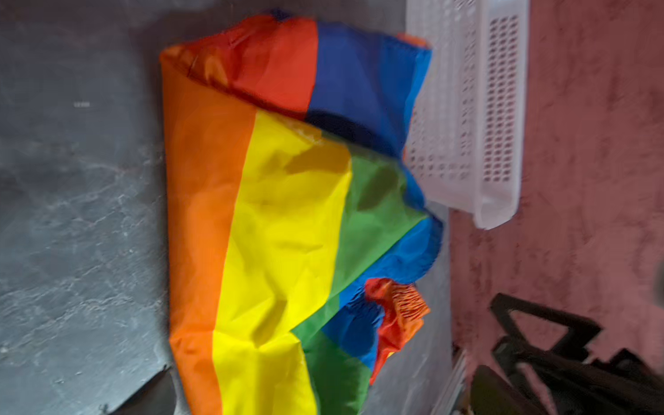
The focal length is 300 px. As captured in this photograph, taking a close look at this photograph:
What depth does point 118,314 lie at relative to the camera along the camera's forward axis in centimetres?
15.5

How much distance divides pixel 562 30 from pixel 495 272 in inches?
15.79

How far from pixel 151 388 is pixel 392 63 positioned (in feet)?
0.856

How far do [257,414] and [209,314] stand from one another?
7.9cm

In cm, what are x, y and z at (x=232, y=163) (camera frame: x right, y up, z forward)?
(-5.3, 2.2, 15.7)

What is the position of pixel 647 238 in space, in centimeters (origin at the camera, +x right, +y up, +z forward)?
(47.9, -4.5, 46.5)

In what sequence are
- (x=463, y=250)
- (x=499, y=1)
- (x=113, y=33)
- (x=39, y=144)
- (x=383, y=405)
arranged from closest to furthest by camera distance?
1. (x=39, y=144)
2. (x=113, y=33)
3. (x=383, y=405)
4. (x=499, y=1)
5. (x=463, y=250)

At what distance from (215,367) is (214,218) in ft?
0.298

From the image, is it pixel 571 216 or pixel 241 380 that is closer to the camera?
pixel 241 380

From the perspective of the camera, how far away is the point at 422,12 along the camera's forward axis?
14.66 inches

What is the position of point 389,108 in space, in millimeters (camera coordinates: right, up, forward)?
(50, 80, 265)

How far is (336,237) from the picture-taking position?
18.5 centimetres

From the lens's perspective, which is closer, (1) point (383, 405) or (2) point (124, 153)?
(2) point (124, 153)

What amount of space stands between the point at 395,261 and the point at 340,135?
101mm

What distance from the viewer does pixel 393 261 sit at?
234mm

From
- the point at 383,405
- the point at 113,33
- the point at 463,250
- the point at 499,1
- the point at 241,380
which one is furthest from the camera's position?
the point at 463,250

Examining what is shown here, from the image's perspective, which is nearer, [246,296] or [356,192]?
[246,296]

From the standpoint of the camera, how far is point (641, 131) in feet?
1.472

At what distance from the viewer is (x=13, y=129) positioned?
0.403ft

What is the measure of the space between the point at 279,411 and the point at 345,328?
0.091 meters

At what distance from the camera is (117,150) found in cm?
15.3

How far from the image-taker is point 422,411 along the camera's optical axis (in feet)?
1.648

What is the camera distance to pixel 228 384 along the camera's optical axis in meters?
0.186
